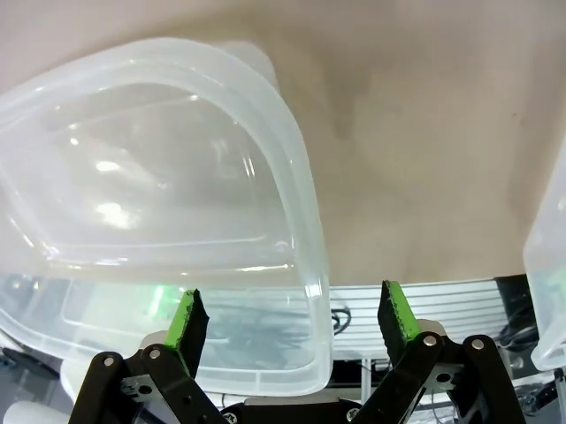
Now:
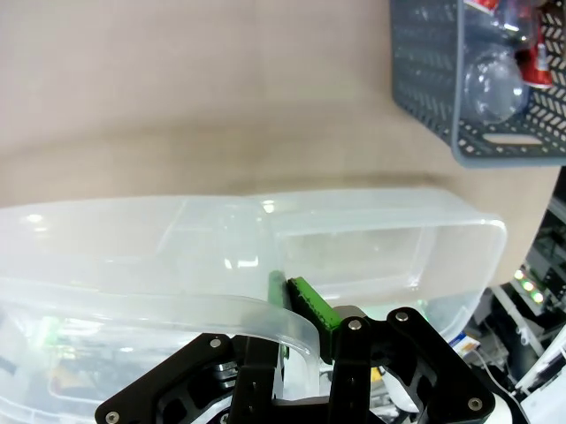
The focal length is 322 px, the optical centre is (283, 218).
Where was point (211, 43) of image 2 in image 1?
out of view
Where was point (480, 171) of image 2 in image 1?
out of view
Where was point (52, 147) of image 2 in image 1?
out of view
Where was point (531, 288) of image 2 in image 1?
out of view
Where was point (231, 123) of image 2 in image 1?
out of view
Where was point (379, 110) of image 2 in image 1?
out of view
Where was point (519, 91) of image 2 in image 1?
out of view
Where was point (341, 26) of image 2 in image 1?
out of view
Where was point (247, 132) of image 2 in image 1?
out of view
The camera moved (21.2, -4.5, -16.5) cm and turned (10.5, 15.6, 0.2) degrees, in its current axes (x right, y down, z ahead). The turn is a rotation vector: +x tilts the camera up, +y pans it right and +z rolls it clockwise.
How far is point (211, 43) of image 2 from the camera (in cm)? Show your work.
Match in image 1: out of view, so can't triangulate
Depth ≈ 24.7 cm
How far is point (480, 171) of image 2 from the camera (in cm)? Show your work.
Match in image 1: out of view, so can't triangulate
Depth ≈ 35.1 cm
